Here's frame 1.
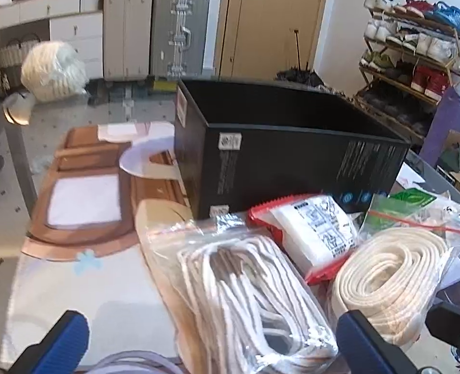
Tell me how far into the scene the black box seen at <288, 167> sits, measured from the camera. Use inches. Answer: 7.7
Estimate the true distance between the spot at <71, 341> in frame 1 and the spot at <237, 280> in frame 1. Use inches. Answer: 3.4
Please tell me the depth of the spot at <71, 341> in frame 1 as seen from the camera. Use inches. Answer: 3.1
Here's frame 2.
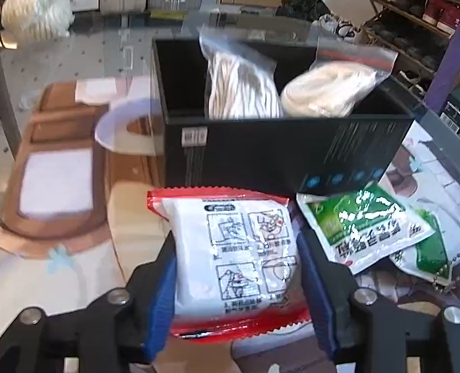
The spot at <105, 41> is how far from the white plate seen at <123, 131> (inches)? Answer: 57.5
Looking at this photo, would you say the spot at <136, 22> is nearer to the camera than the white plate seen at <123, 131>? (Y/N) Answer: N
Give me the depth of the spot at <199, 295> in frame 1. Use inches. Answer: 5.4
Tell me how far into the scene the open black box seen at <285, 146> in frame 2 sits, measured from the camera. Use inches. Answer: 6.9
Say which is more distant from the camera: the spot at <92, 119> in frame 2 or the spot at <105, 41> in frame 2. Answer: spot at <105, 41> in frame 2
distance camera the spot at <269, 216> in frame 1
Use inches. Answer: 7.3
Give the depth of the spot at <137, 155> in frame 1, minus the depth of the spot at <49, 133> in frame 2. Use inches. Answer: 1.7
